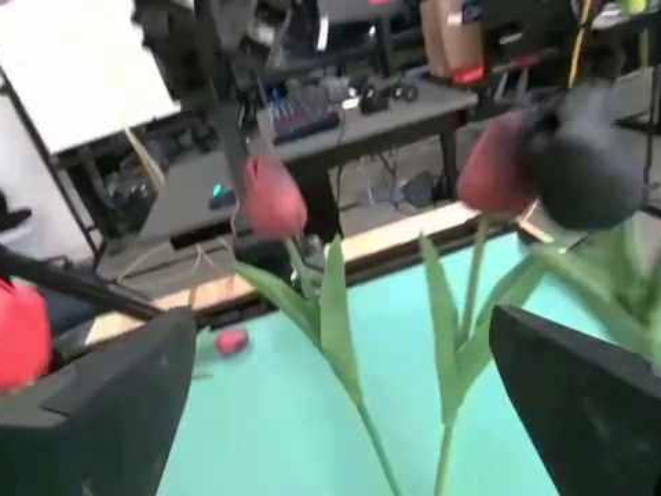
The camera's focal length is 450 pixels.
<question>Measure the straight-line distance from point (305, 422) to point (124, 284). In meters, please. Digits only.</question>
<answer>2.72</answer>
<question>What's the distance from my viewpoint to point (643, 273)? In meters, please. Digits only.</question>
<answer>0.19</answer>
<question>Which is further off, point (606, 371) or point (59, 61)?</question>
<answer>point (59, 61)</answer>
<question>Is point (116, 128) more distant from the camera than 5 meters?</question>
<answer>nope</answer>
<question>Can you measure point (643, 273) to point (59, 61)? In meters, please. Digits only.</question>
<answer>3.29</answer>
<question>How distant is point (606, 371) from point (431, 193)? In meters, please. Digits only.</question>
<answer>2.86</answer>
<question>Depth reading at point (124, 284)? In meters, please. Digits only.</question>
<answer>2.86</answer>
